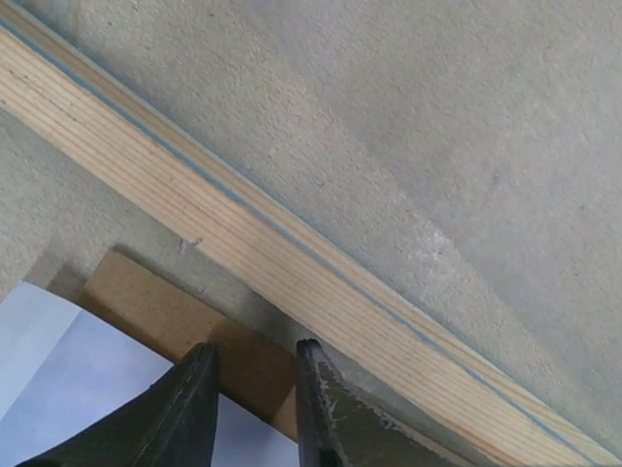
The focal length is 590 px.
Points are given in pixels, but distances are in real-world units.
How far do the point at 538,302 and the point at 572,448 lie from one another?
4.1cm

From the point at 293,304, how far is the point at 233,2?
0.074 metres

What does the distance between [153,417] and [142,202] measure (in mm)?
51

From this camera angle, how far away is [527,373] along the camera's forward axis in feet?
0.556

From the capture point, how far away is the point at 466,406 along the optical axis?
0.484 feet

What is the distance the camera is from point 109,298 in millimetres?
146

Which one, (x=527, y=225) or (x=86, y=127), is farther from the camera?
(x=527, y=225)

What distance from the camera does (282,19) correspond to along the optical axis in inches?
5.70

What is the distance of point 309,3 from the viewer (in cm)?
14.5

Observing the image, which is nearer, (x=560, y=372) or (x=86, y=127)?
(x=86, y=127)

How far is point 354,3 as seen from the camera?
0.147 m

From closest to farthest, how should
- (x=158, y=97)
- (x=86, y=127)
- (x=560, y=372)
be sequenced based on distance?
(x=86, y=127) < (x=158, y=97) < (x=560, y=372)

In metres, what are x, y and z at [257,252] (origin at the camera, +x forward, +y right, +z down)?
(0.131, -0.012, 0.004)

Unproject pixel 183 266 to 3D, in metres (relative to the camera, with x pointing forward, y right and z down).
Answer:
(0.149, -0.033, 0.008)

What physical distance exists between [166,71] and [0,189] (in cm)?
5.0

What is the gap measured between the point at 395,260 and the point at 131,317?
7.1 centimetres

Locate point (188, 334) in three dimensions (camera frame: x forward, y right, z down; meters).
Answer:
(0.150, -0.032, 0.026)

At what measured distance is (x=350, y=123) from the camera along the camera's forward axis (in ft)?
0.495

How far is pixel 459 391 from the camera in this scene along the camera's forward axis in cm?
14.6

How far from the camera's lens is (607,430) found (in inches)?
6.93

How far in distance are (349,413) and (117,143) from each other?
7.3cm

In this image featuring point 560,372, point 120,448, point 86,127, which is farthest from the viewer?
point 560,372

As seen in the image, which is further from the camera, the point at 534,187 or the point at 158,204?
the point at 534,187
